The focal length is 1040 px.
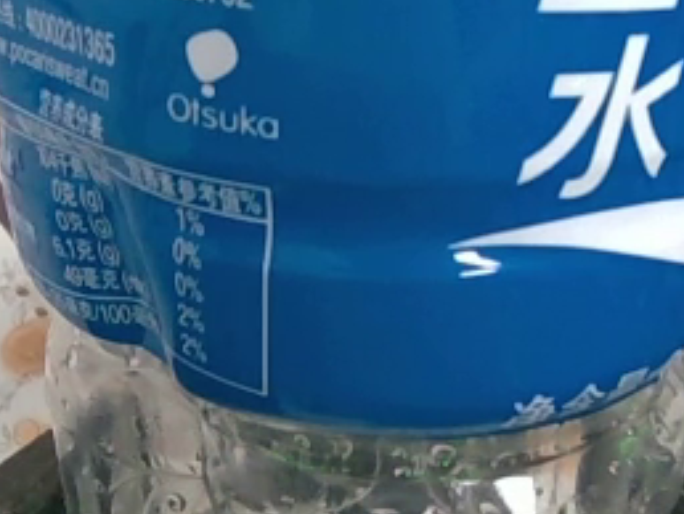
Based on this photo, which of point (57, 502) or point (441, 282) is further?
point (57, 502)

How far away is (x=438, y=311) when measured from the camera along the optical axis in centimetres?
6.5

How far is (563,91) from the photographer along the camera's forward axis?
61 mm

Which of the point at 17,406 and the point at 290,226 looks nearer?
the point at 290,226

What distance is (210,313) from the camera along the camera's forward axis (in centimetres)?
7.0

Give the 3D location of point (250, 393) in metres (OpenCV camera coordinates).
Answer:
(-0.006, 0.009, 0.072)

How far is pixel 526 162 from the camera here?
6.2 centimetres

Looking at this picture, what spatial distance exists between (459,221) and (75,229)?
30 millimetres

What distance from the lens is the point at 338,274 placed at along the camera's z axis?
65 millimetres

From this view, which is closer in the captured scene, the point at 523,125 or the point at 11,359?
the point at 523,125

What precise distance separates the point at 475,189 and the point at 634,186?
1.2 cm

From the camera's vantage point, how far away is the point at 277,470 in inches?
3.12

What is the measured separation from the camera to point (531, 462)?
0.266 feet

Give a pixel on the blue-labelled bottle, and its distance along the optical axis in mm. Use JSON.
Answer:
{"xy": [364, 49], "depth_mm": 58}

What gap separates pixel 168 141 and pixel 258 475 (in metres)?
0.029

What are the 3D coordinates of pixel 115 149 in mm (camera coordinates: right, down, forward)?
(-15, -7, 69)

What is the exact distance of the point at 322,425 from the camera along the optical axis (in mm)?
71
